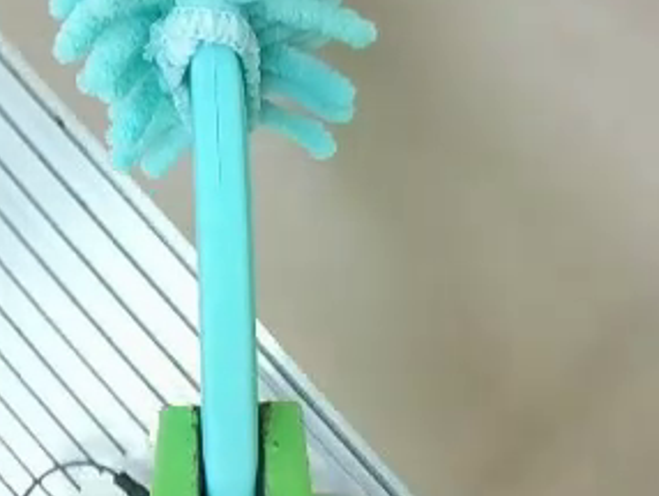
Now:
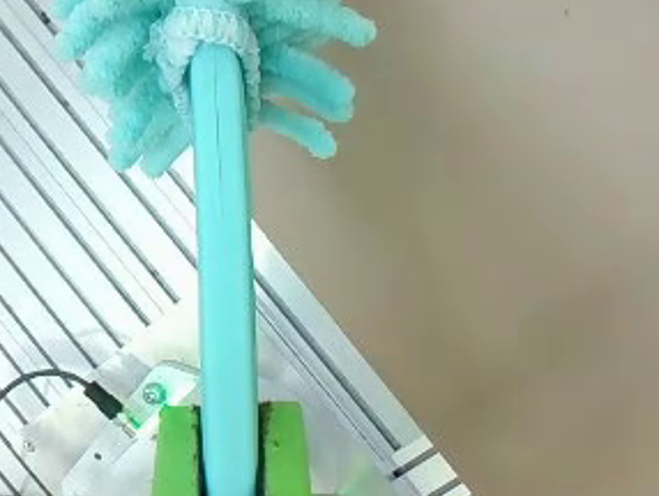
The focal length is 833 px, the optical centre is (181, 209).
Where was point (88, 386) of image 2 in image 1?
[118, 476]
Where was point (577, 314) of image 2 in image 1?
[575, 405]
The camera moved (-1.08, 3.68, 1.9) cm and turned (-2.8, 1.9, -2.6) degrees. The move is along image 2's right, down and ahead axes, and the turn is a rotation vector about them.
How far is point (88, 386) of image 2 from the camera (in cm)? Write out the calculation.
Same point in image 1: (118, 476)
Lens distortion: too large to triangulate
Depth ≈ 56.0 cm
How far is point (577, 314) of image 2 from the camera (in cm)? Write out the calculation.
Same point in image 1: (575, 405)
Lens distortion: too large to triangulate
Depth ≈ 36.3 cm
